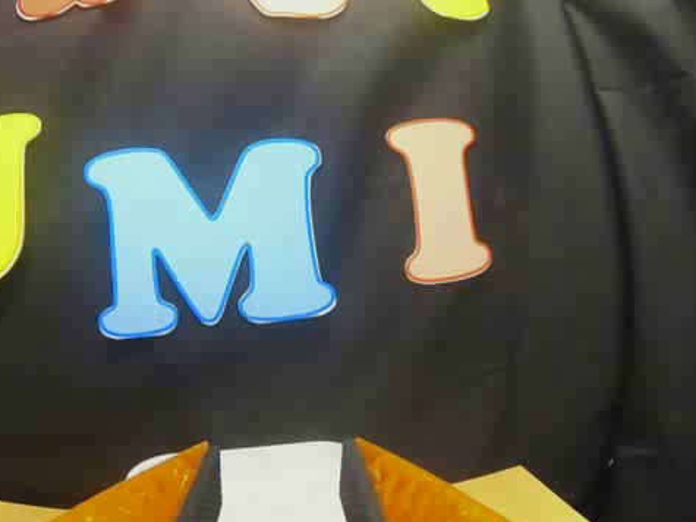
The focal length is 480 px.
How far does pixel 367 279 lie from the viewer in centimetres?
72.1

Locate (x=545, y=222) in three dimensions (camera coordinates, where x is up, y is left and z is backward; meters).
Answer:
(0.078, -0.370, -0.822)

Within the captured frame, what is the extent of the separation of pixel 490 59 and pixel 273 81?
43.1 centimetres

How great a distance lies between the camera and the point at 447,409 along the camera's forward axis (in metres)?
0.767

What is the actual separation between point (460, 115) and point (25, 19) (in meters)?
0.782

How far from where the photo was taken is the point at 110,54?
60.2cm

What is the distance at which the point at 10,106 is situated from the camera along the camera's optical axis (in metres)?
0.554

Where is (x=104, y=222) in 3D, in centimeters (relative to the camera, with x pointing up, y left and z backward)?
(6.2, 34.3, -60.6)

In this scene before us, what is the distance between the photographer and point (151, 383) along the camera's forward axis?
62.6 centimetres

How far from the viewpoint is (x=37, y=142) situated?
57.1 centimetres

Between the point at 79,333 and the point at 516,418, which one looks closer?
the point at 79,333

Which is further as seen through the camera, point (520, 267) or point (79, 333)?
point (520, 267)

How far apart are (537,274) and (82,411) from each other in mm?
801

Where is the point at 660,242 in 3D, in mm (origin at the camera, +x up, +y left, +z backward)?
(34, -614, -773)

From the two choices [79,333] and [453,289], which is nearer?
[79,333]

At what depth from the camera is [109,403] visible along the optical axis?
0.607 m

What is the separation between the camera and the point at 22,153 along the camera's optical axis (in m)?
0.564

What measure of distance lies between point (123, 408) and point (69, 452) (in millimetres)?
137

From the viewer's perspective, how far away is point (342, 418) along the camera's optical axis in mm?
710

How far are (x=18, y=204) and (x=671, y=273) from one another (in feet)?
3.711

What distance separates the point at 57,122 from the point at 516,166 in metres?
0.773
